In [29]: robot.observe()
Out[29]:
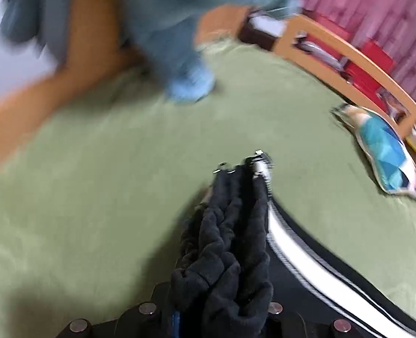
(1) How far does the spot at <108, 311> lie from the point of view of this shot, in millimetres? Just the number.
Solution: 148
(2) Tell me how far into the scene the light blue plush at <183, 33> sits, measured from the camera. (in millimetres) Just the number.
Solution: 367
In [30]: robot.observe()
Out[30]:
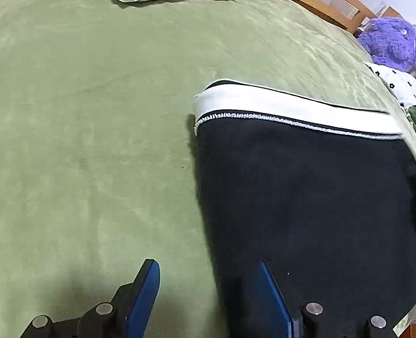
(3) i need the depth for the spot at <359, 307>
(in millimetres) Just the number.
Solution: 136
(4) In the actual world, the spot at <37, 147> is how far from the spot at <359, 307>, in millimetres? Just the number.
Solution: 324
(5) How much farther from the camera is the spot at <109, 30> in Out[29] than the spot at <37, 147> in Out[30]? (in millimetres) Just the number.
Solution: 146
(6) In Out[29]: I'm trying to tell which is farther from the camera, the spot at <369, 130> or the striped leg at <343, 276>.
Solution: spot at <369, 130>
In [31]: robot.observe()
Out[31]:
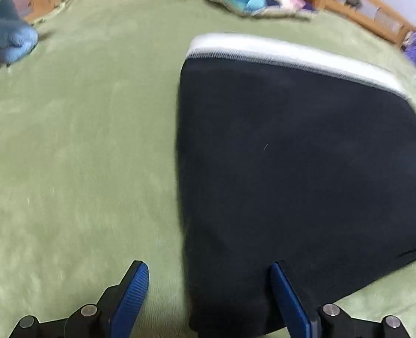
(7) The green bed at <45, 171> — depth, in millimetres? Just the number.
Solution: 170
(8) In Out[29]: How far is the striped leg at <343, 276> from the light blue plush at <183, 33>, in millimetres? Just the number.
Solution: 462
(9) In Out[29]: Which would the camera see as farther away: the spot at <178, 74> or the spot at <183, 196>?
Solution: spot at <178, 74>
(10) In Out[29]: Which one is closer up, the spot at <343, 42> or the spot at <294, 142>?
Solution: spot at <294, 142>
